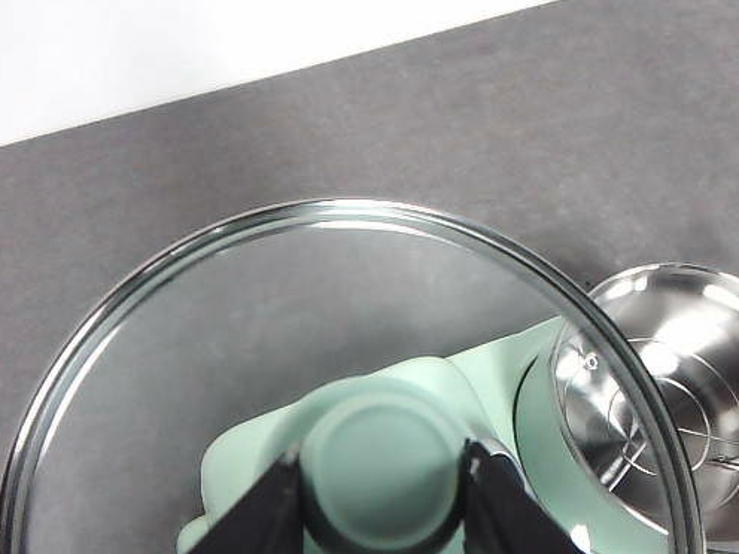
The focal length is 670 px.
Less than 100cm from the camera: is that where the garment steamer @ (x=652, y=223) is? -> The camera can't see the garment steamer from here.
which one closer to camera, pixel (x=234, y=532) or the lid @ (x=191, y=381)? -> pixel (x=234, y=532)
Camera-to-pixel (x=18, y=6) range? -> about 46.1cm
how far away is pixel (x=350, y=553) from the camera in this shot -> about 10.6cm
